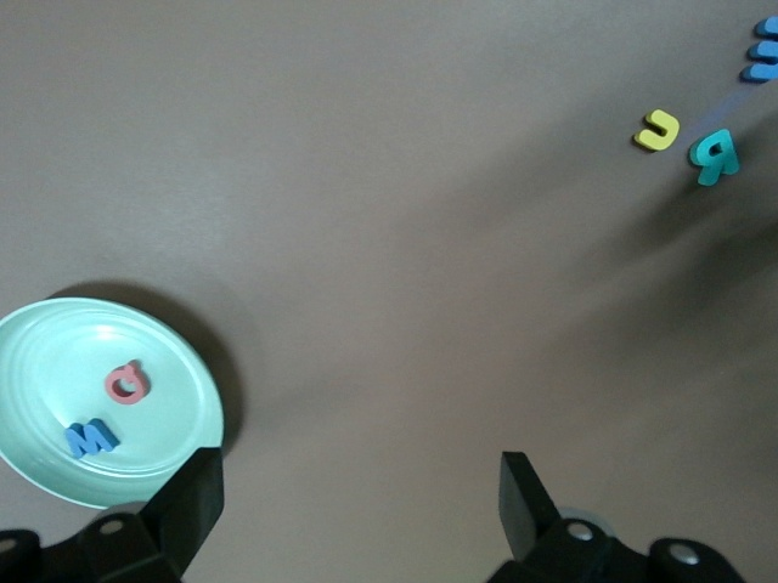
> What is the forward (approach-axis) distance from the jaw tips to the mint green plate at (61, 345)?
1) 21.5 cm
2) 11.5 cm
1) 21.5 cm
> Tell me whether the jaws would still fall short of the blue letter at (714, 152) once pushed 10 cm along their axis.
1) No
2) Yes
2) Yes
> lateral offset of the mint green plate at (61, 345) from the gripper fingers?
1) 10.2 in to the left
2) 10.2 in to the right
1) 10.2 in to the left
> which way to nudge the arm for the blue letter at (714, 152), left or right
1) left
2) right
2) right
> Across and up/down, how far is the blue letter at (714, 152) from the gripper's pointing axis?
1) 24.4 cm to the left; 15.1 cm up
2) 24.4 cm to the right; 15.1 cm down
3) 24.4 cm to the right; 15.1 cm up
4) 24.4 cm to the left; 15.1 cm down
3) 24.4 cm to the right; 15.1 cm up
